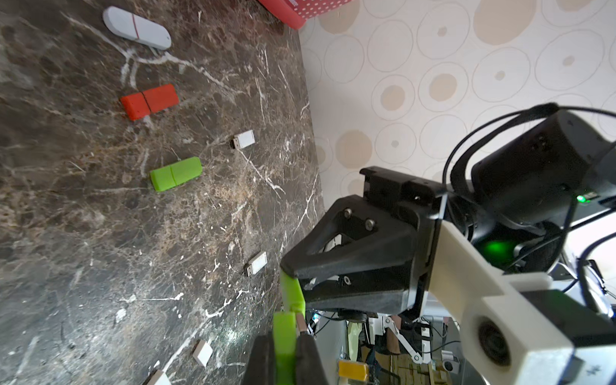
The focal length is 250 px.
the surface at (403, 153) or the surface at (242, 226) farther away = surface at (403, 153)
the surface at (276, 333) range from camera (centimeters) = 8.8
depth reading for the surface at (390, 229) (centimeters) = 16.5
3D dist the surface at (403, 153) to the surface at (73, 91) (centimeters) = 71.3
